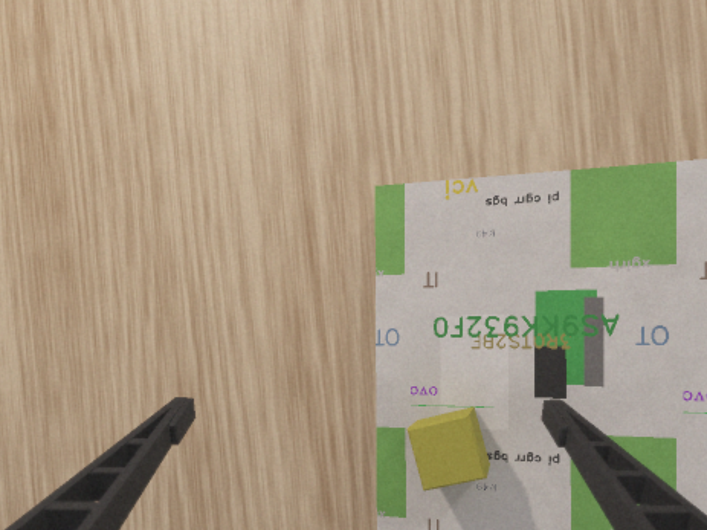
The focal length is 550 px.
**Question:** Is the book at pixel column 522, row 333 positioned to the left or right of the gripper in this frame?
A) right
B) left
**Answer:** A)

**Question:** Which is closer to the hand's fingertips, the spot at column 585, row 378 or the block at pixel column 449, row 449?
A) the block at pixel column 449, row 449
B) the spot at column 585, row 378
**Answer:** A)

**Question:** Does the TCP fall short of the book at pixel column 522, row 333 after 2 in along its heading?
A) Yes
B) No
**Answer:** A)

